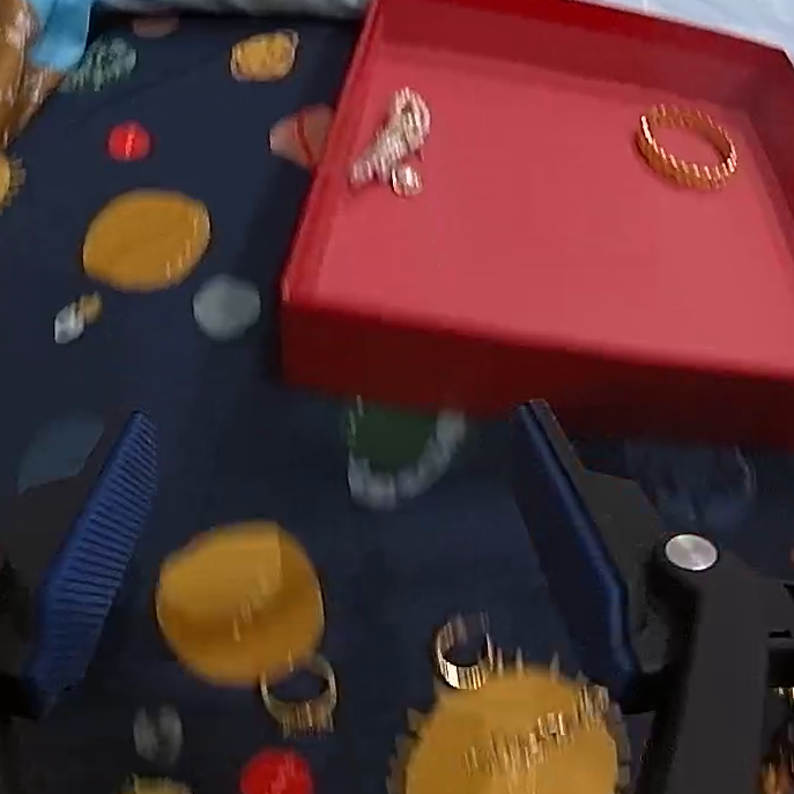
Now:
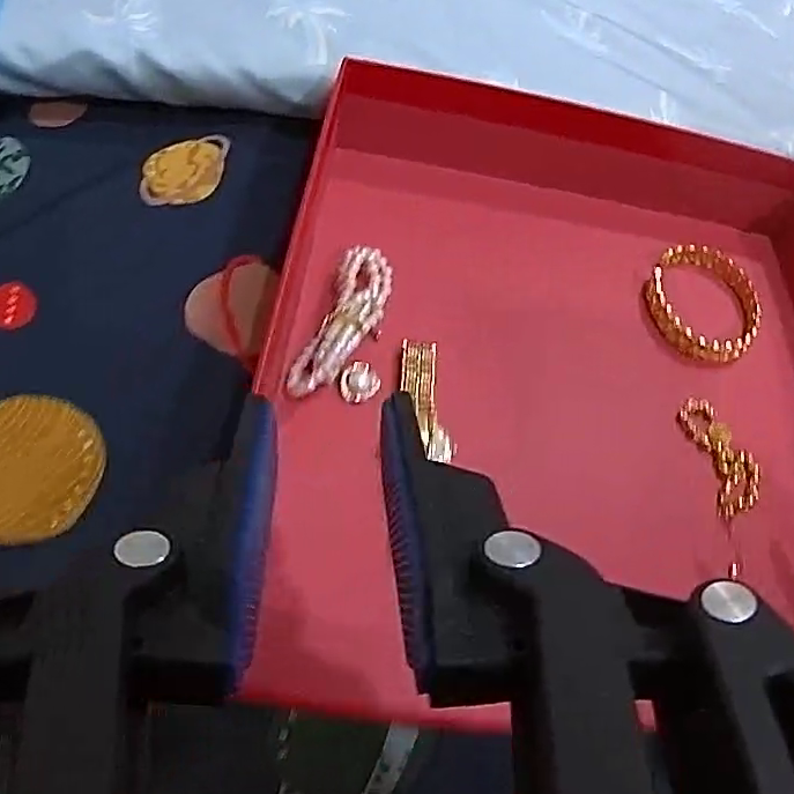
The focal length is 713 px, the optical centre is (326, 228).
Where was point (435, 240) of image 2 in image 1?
[463, 98]
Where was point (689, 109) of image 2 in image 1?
[668, 8]
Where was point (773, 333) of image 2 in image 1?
[750, 172]
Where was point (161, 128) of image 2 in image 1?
[243, 29]
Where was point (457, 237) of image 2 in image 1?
[480, 96]
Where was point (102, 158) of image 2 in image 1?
[194, 54]
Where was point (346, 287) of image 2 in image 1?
[394, 115]
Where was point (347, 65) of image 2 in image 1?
out of view
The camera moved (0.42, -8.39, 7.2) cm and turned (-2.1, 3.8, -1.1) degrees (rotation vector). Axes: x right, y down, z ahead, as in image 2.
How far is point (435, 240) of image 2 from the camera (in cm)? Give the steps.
Same point in image 1: (463, 98)
Lens distortion: small
Corrected for the turn = (463, 98) rotated by (2.1, -3.8, 1.1) degrees = (418, 75)
Disparity in y = 75 - 240 = -165 px
Pixels from centre = 75 - 228 = -153 px
Depth = (focal length * move down - pixels from centre * move ahead) / disparity = (713 * (-8.39) - (-153) * 7.2) / (-165) = (-5982.07 - (-1101.6)) / (-165) = -4880.47 / (-165) = 29.6 cm
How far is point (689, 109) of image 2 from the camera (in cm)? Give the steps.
Same point in image 1: (668, 8)
Lens distortion: too large to triangulate
Depth ≈ 32.2 cm
